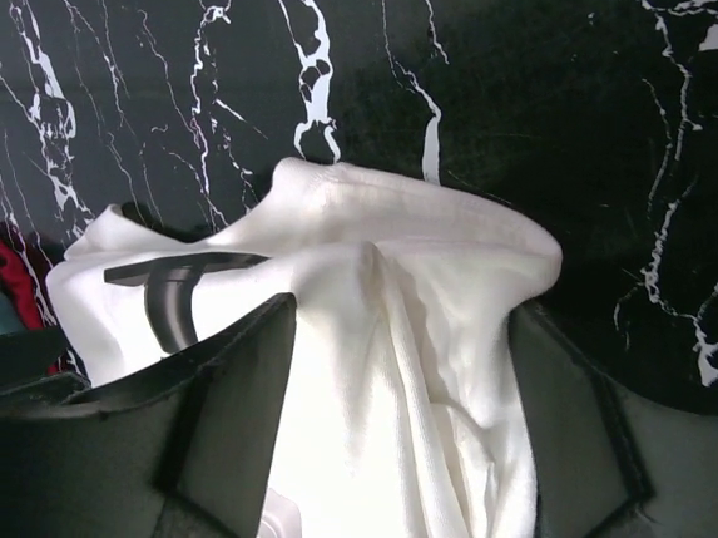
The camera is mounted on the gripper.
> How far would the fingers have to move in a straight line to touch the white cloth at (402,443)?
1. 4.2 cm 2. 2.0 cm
1
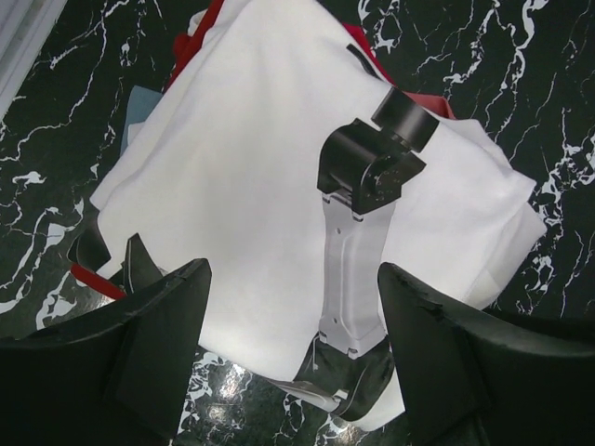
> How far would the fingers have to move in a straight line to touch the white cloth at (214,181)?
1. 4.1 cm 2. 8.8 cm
2
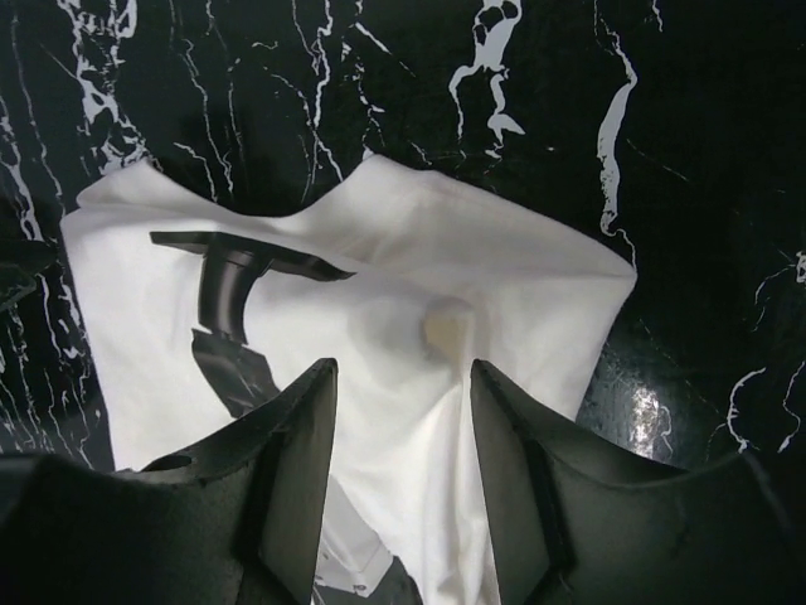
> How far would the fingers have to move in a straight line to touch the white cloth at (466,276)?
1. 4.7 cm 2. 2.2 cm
1
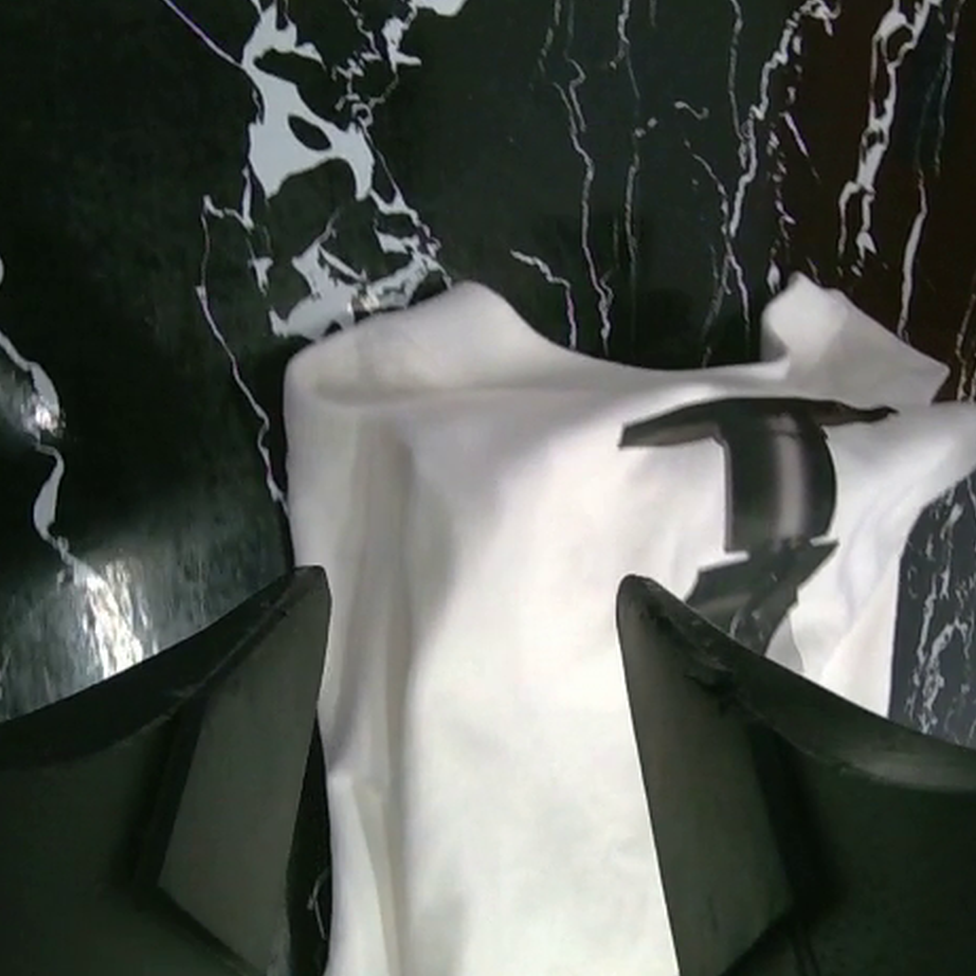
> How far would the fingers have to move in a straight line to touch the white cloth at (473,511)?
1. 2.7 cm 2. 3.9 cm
1
